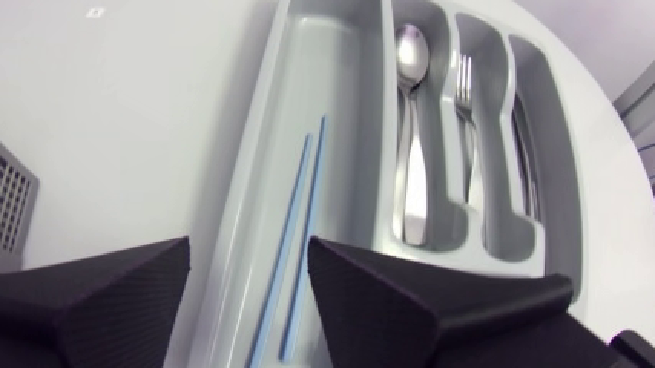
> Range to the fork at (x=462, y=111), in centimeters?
30.4
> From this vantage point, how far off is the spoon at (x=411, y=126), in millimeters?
279
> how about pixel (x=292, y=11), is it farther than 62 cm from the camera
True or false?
False
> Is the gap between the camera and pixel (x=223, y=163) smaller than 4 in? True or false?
False
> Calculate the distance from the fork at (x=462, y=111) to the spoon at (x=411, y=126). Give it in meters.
0.065
